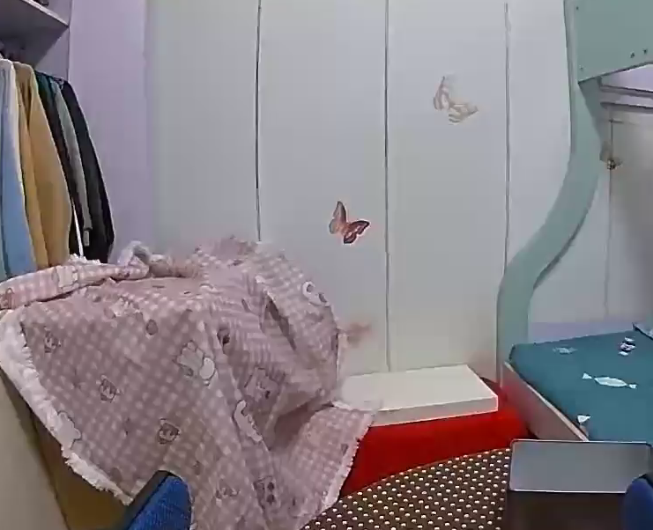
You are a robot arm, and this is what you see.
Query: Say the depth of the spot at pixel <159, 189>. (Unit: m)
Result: Somewhere near 1.62 metres.
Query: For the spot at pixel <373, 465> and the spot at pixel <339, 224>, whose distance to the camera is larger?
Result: The spot at pixel <339, 224> is more distant.
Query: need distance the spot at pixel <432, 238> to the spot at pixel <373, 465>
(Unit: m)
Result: About 0.73 metres.
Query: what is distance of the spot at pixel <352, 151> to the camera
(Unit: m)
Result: That's 1.65 metres.
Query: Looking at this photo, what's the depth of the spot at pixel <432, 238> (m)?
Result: I'd say 1.70 metres.
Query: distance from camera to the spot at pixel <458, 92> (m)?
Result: Around 1.63 metres.
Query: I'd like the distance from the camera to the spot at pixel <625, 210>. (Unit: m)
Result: Somewhere near 1.70 metres.
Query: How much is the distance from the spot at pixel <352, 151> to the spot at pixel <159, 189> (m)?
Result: Straight line: 0.61 metres.
